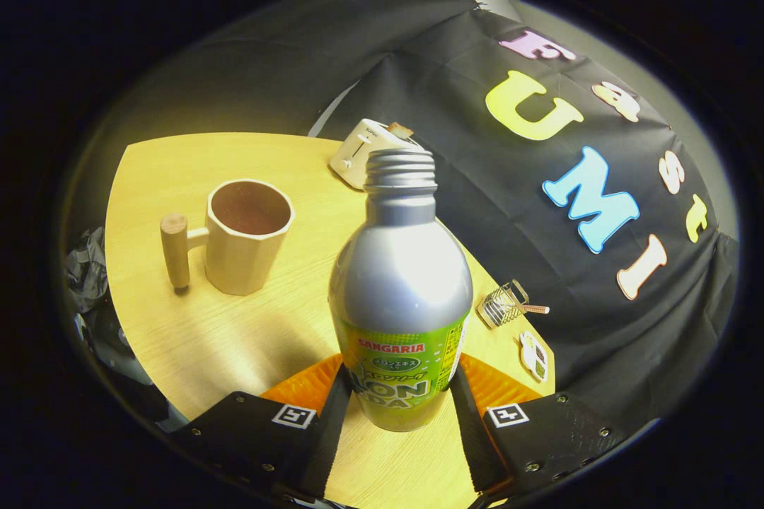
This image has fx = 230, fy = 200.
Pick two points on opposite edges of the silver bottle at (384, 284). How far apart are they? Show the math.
Actual size ≈ 5.8 cm
Edge pixels: (332, 271), (470, 306)
Apparent size = sqrt((470 - 332)^2 + (306 - 271)^2) = 142 px
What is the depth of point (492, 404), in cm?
7.9
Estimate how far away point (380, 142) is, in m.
0.423
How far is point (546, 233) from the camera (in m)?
0.643
